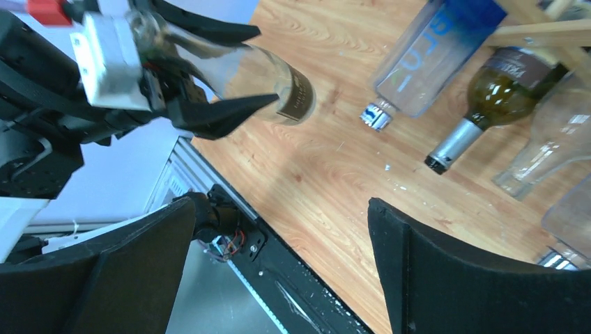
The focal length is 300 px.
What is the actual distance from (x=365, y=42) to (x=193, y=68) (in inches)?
14.65

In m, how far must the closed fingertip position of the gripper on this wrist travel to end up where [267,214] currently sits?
0.47

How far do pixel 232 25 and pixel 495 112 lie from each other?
0.965 ft

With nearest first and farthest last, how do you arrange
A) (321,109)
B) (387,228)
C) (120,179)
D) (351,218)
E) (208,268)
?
(387,228)
(351,218)
(321,109)
(208,268)
(120,179)

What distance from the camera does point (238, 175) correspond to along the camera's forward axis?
679 mm

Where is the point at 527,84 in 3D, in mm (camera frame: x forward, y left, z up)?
(299, -236, 81)

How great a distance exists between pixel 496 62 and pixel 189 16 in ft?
1.04

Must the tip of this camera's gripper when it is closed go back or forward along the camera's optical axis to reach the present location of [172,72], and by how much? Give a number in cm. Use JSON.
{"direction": "forward", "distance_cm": 10.3}

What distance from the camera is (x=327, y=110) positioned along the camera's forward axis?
562 mm

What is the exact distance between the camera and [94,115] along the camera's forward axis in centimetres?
27.4

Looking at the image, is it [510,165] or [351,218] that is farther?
[351,218]

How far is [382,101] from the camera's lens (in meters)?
0.34

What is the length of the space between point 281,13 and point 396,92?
44.6 cm

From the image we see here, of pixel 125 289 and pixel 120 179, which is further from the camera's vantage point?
pixel 120 179

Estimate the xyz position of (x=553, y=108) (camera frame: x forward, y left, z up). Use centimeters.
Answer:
(25.0, -22.0, 4.8)

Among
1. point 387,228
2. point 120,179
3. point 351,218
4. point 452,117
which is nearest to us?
point 387,228

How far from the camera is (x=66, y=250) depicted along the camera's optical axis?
82mm

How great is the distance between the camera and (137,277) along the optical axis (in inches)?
3.68

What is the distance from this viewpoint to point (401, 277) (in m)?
0.10

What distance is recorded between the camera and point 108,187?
2.506 ft

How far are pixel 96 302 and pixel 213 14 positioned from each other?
0.74 metres

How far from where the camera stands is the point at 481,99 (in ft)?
1.08

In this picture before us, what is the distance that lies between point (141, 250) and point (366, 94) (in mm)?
485

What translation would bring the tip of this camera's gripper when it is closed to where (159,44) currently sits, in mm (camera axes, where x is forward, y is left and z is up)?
(76, 94, 111)

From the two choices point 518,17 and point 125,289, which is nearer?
point 125,289

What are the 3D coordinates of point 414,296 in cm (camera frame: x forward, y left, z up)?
(9.3, -3.8, -4.1)

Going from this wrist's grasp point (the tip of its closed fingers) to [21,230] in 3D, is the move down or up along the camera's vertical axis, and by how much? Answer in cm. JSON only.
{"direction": "down", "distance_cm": 5.5}
